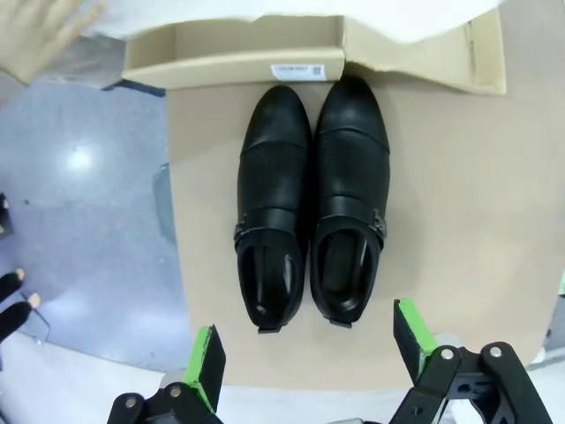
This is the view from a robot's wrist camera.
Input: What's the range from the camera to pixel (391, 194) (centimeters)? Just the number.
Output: 37.8
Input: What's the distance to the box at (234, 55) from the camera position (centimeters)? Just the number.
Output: 24.2
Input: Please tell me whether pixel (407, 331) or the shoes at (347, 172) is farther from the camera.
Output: shoes at (347, 172)
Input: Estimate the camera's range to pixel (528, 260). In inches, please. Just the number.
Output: 14.9
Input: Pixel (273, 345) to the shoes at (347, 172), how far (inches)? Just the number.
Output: 11.0
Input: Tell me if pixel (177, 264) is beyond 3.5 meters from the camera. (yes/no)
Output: No.
